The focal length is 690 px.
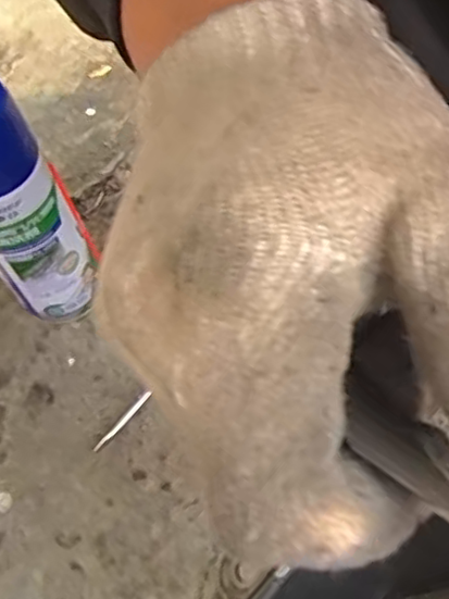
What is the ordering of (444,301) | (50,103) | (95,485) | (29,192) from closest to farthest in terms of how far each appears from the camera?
(444,301)
(29,192)
(95,485)
(50,103)

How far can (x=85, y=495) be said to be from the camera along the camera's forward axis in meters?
0.481

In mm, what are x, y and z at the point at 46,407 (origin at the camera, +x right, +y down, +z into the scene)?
(-126, 77, 518)

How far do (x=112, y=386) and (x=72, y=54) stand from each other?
368 mm

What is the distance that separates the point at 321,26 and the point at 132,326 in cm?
8.2

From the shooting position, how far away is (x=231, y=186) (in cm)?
13.1

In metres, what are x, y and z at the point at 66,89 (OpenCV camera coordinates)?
(-0.150, -0.204, 0.688)

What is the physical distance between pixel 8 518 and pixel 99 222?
24.6 centimetres

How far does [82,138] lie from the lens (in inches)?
25.58

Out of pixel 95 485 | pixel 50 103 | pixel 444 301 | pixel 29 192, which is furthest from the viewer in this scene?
pixel 50 103

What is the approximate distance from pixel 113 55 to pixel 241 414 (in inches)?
25.71

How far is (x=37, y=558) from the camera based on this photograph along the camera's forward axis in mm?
464

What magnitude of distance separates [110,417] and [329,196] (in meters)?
0.417

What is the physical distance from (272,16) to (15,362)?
0.432 metres

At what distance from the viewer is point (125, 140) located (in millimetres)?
643

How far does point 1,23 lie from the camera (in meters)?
0.745

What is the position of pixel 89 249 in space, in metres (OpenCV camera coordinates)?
(-0.097, -0.037, 0.524)

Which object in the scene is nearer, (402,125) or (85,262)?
(402,125)

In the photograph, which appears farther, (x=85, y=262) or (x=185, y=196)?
(x=85, y=262)

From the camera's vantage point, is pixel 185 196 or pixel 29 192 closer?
pixel 185 196

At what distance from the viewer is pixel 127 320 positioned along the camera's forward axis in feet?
0.474

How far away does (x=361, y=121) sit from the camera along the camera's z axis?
13.5 centimetres

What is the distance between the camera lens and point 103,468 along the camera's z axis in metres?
0.496
